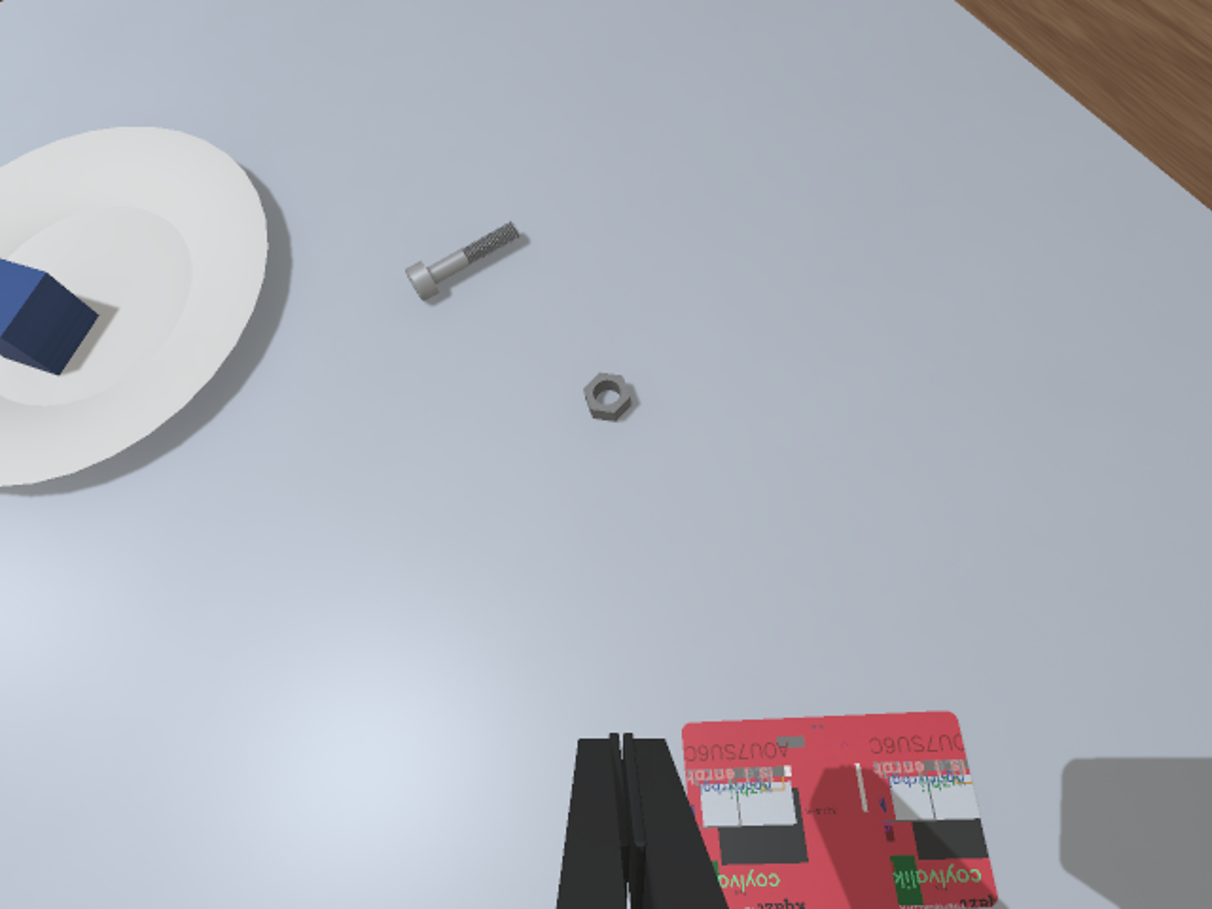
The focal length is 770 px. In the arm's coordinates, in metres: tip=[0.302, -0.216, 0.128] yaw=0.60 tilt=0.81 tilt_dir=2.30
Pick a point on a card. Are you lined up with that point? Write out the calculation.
Card: at (839, 811)
Spot straight below the gripper: (645, 774)
Error right in the image ~ 0.058 m
Error up in the image ~ -0.011 m
Image right, in the arm's axes = (cos(yaw), sin(yaw)) = (cos(0.60), sin(0.60)) = (0.825, 0.565)
Image up, in the arm's axes = (-sin(yaw), cos(yaw)) = (-0.565, 0.825)
Move = error right * image right + error up * image up = 0.058 * (0.825, 0.565) + (-0.011) * (-0.565, 0.825) = (0.054, 0.024) m
Target = tip + move = (0.302, -0.216) + (0.054, 0.024) = (0.356, -0.192) m
Distance to move = sqrt(0.054**2 + 0.024**2) = 0.059 m
Lined up (within 0.02 m)? 0.059 >= 0.02, so no
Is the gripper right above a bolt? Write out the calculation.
Bolt: at (457, 260)
Spot straight below the gripper: (645, 774)
Error right in the image ~ -0.070 m
Error up in the image ~ 0.201 m
Image right, in the arm's axes = (cos(yaw), sin(yaw)) = (cos(0.60), sin(0.60)) = (0.825, 0.565)
Image up, in the arm's axes = (-sin(yaw), cos(yaw)) = (-0.565, 0.825)
Move = error right * image right + error up * image up = -0.070 * (0.825, 0.565) + 0.201 * (-0.565, 0.825) = (-0.171, 0.126) m
Target = tip + move = (0.302, -0.216) + (-0.171, 0.126) = (0.131, -0.090) m
Distance to move = sqrt((-0.171)**2 + 0.126**2) = 0.212 m
Lined up (within 0.02 m)? 0.212 >= 0.02, so no
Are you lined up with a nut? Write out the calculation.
Nut: at (603, 385)
Spot straight below the gripper: (645, 774)
Error right in the image ~ -0.011 m
Error up in the image ~ 0.140 m
Image right, in the arm's axes = (cos(yaw), sin(yaw)) = (cos(0.60), sin(0.60)) = (0.825, 0.565)
Image up, in the arm's axes = (-sin(yaw), cos(yaw)) = (-0.565, 0.825)
Move = error right * image right + error up * image up = -0.011 * (0.825, 0.565) + 0.140 * (-0.565, 0.825) = (-0.088, 0.109) m
Target = tip + move = (0.302, -0.216) + (-0.088, 0.109) = (0.214, -0.107) m
Distance to move = sqrt((-0.088)**2 + 0.109**2) = 0.140 m
Lined up (within 0.02 m)? 0.140 >= 0.02, so no
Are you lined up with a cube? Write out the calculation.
Cube: at (21, 315)
Spot straight below the gripper: (645, 774)
Error right in the image ~ -0.246 m
Error up in the image ~ 0.174 m
Image right, in the arm's axes = (cos(yaw), sin(yaw)) = (cos(0.60), sin(0.60)) = (0.825, 0.565)
Image up, in the arm's axes = (-sin(yaw), cos(yaw)) = (-0.565, 0.825)
Move = error right * image right + error up * image up = -0.246 * (0.825, 0.565) + 0.174 * (-0.565, 0.825) = (-0.301, 0.005) m
Target = tip + move = (0.302, -0.216) + (-0.301, 0.005) = (0.001, -0.211) m
Distance to move = sqrt((-0.301)**2 + 0.005**2) = 0.301 m
Lined up (within 0.02 m)? 0.301 >= 0.02, so no
